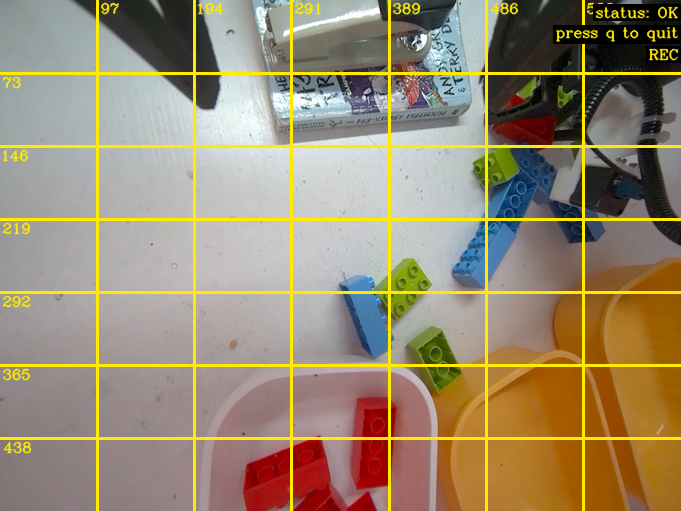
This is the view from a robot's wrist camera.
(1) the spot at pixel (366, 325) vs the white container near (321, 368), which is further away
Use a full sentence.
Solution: Of the two, the spot at pixel (366, 325) and the white container near (321, 368), the farther is the spot at pixel (366, 325).
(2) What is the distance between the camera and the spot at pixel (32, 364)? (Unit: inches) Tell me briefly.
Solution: The depth of the spot at pixel (32, 364) is 8.5 inches.
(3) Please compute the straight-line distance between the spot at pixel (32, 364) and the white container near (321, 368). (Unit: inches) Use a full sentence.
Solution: The actual distance between the spot at pixel (32, 364) and the white container near (321, 368) is close to 8.2 inches.
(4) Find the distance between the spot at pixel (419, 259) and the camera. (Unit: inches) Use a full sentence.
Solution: From the lens, the spot at pixel (419, 259) is about 11.4 inches away.
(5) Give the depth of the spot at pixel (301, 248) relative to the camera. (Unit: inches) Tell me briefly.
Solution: The spot at pixel (301, 248) sits 10.3 inches from the camera.
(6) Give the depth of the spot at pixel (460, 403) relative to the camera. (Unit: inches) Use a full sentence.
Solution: The spot at pixel (460, 403) appears at a camera distance of 9.2 inches.
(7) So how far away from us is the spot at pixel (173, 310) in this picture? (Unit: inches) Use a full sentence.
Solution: The spot at pixel (173, 310) is at a depth of 9.3 inches.
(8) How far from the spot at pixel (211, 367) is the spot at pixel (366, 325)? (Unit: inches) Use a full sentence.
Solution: The direct distance between the spot at pixel (366, 325) and the spot at pixel (211, 367) works out to 5.2 inches.
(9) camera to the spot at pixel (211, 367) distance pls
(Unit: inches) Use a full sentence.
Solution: Measured from the camera, the spot at pixel (211, 367) is 9.5 inches away.
